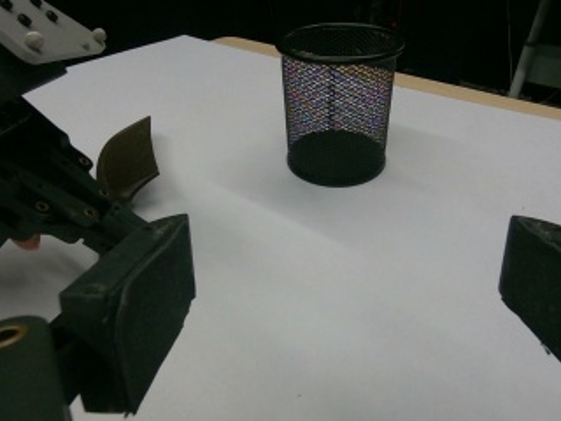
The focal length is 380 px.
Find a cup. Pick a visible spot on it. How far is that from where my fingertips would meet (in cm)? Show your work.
Where the fingertips would meet: at (343, 232), depth ≈ 11.2 cm
Cup: at (337, 60), depth ≈ 23.2 cm
Ahead = object depth - fingertip depth = 23.2 - 11.2 = 12.0 cm
Right of the fingertips ≈ 0.6 cm
Down from the fingertips ≈ -9.8 cm
Distance = sqrt(ahead^2 + right^2 + down^2) = sqrt(12.0^2 + 0.6^2 + (-9.8)^2) = 15.5 cm
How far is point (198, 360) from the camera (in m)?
0.185
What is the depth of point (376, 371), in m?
0.179
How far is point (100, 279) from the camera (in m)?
0.062
